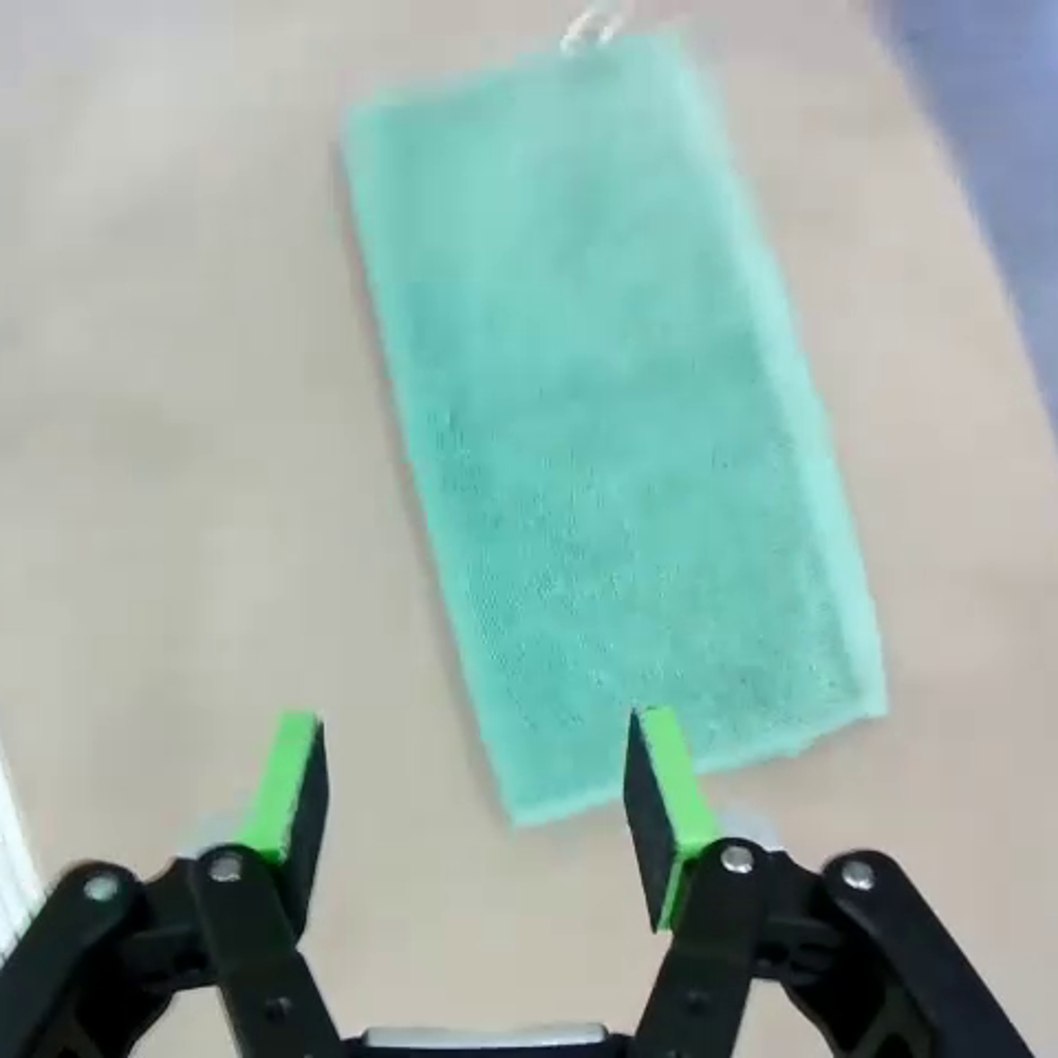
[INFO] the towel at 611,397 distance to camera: 35.2 centimeters
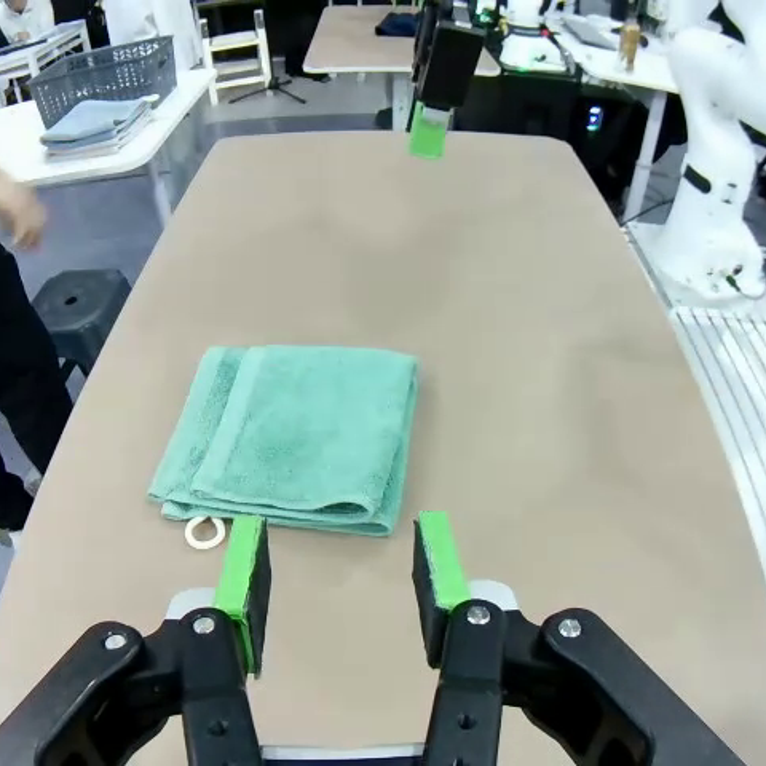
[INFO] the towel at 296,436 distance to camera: 47.4 centimeters
